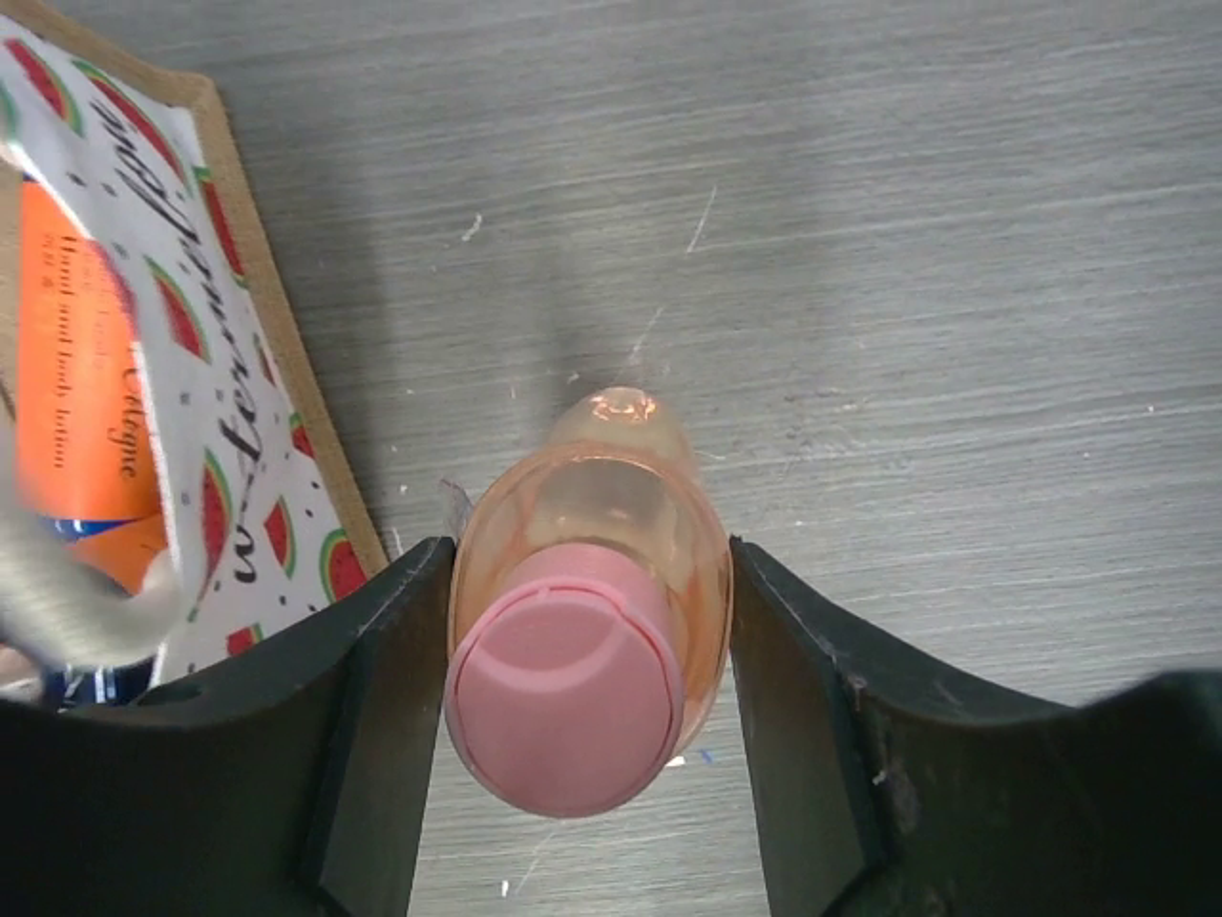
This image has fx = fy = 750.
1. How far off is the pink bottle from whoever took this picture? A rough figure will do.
11 centimeters.
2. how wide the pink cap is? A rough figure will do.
3 centimeters.
